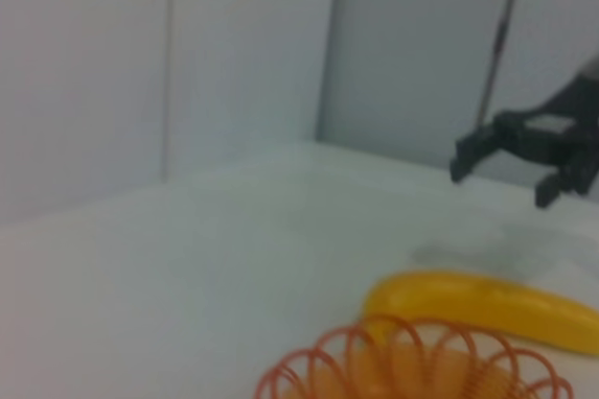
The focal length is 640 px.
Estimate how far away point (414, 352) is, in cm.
38.9
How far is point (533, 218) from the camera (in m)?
0.79
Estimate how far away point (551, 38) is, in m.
0.89
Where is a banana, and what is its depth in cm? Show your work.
Location: (476, 301)
Edges: (489, 328), (497, 280)
Size in the image = √((497 - 489)² + (328 - 280)²) = 49 px
Actual size ≈ 3.9 cm
Distance = focal length × actual size / size in the image = 640 × 3.9 / 49 = 50.9 cm
